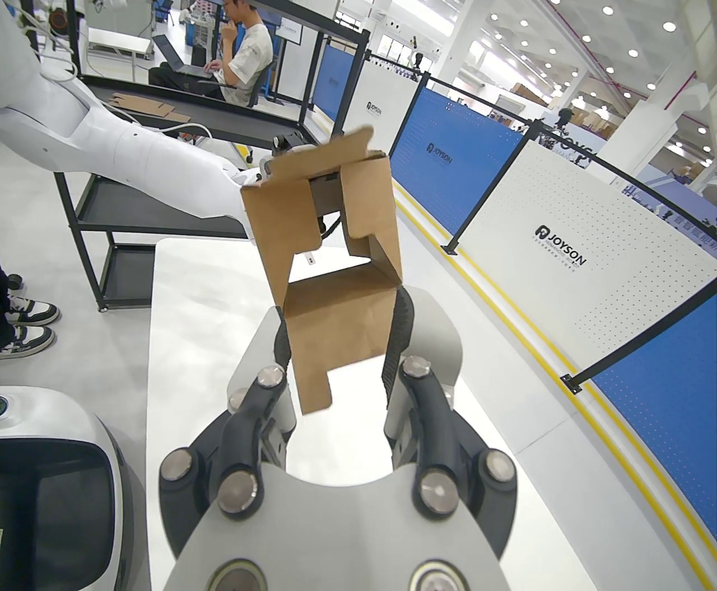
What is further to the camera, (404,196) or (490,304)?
(404,196)

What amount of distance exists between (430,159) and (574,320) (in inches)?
61.06

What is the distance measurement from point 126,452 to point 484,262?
204.9 centimetres

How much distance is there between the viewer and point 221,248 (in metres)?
0.600

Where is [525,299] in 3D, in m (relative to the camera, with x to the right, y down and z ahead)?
(1.126, 0.036, 1.741)

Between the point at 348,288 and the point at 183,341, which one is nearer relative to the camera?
the point at 348,288

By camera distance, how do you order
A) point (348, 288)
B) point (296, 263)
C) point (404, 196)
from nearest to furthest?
point (348, 288)
point (296, 263)
point (404, 196)

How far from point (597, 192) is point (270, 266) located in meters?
1.924

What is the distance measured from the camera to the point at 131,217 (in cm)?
77.9

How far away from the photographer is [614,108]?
458.6 cm

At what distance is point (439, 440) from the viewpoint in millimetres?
67

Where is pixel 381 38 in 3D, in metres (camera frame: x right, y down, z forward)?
(0.562, -4.711, 4.711)

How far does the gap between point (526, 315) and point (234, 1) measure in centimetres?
250.4

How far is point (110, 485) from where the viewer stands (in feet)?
1.641

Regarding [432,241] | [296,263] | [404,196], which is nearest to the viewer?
[296,263]

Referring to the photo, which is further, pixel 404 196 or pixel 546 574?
pixel 404 196

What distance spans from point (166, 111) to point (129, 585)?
1176 millimetres

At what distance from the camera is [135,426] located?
2.401 ft

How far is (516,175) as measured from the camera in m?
1.698

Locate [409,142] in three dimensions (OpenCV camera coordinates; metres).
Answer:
(0.504, -1.321, 2.335)

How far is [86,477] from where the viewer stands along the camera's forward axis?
0.503 m

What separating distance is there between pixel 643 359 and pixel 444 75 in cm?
547.6

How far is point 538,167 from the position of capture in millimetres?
1592
